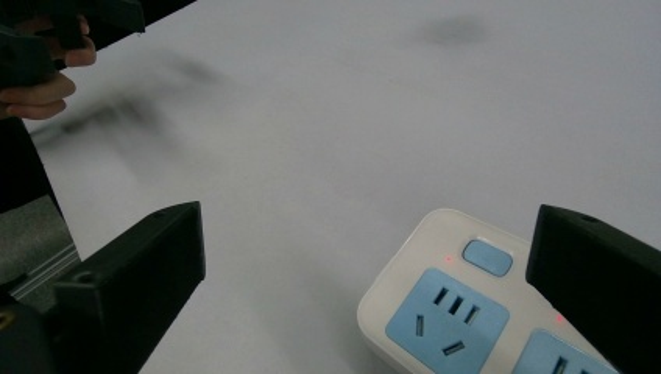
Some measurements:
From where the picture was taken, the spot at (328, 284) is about 180mm away.
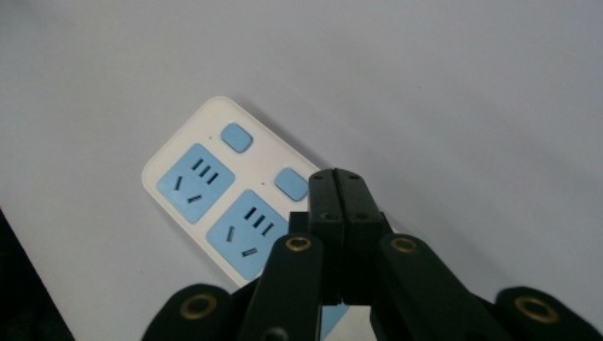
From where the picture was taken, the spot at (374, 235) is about 74mm away.
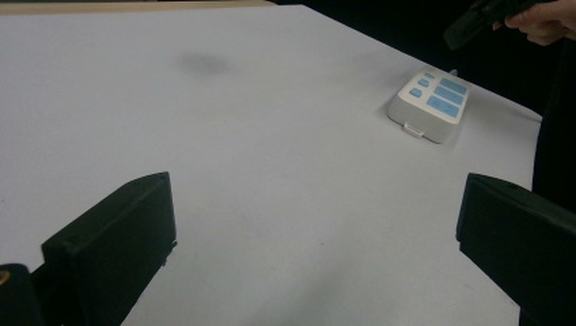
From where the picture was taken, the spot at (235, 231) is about 180mm away.
